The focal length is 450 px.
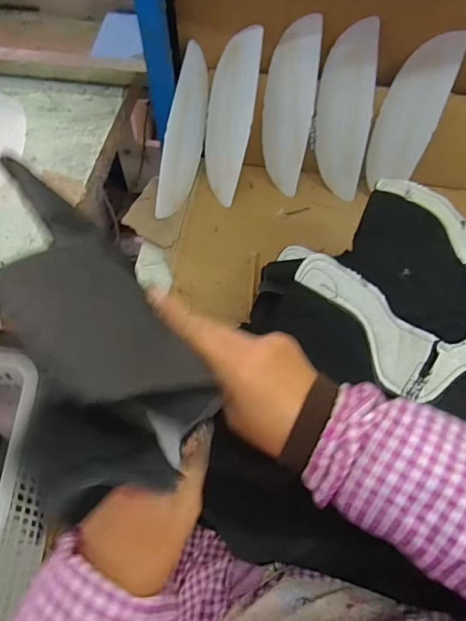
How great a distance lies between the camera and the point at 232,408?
0.960ft

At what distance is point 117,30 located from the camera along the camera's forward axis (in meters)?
0.711

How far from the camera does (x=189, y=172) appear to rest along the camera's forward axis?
2.047 feet

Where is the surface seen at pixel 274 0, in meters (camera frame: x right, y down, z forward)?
(0.049, -0.367, 0.513)

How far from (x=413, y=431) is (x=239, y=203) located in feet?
1.423

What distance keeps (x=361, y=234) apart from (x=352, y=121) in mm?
208

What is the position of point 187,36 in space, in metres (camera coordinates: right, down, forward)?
(-0.057, -0.347, 0.553)

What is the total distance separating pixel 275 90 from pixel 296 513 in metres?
0.503

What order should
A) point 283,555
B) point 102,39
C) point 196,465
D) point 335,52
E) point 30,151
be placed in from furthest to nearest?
point 102,39, point 30,151, point 335,52, point 283,555, point 196,465

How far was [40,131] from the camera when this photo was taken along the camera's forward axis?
0.634 m

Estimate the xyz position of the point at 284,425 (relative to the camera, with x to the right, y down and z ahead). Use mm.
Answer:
(33, 73, 287)

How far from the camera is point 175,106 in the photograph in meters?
0.565

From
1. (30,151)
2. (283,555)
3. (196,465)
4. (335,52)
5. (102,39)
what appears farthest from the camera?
(102,39)

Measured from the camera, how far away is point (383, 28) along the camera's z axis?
20.26 inches

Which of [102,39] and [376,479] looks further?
[102,39]

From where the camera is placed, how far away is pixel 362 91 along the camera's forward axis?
554mm

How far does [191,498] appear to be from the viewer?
29.5 cm

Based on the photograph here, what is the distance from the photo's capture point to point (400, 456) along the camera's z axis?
0.872 ft

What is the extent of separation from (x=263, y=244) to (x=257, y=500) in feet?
1.062

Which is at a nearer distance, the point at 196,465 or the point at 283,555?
the point at 196,465

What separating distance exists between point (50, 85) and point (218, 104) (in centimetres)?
29.5

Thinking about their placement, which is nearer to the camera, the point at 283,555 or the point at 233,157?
the point at 283,555

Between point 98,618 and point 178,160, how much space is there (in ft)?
1.667
